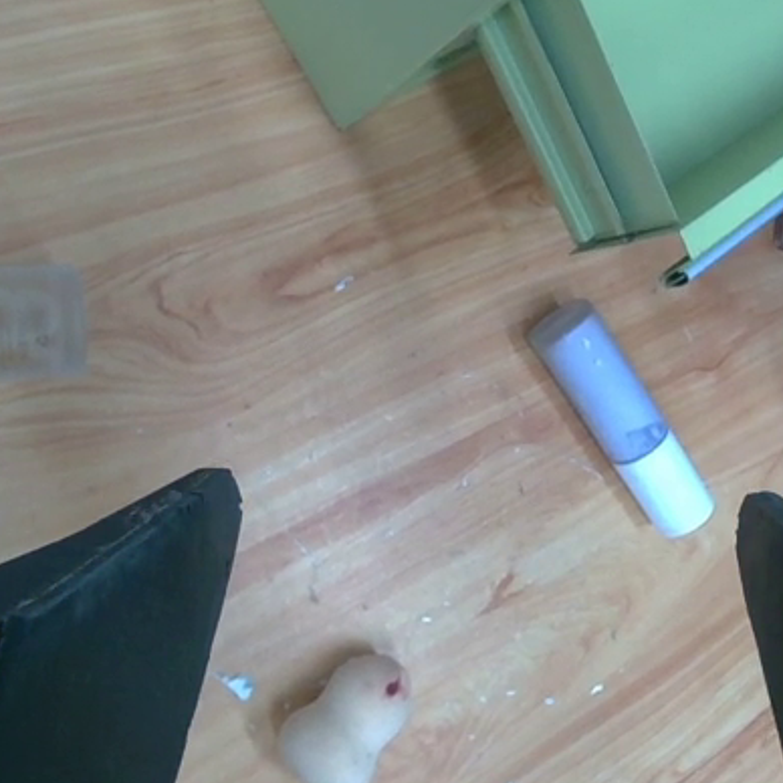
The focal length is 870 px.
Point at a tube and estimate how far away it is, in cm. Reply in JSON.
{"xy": [572, 340], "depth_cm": 37.0}
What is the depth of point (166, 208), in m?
0.32
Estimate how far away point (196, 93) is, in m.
0.32
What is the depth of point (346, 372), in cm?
34.9
